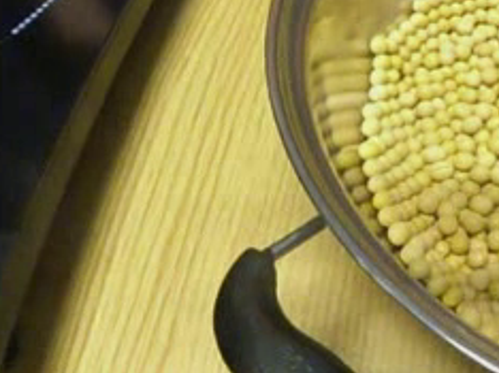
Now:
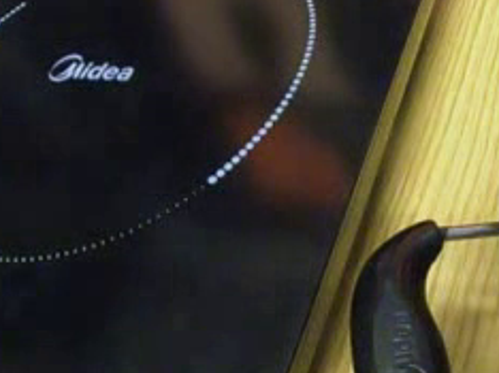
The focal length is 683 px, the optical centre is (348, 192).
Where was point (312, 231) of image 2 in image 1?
[82, 54]
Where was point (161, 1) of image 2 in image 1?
out of view
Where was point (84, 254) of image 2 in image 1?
out of view
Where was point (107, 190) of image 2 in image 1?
out of view
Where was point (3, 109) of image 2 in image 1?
out of view
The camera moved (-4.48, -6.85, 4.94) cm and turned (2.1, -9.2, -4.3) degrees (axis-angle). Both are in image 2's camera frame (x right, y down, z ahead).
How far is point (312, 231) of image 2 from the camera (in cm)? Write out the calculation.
In image 1: (82, 54)
Lens distortion: too large to triangulate
Depth by eye ≈ 20.2 cm
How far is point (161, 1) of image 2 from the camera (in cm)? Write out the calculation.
In image 1: out of view, so can't triangulate
Depth by eye ≈ 29.2 cm
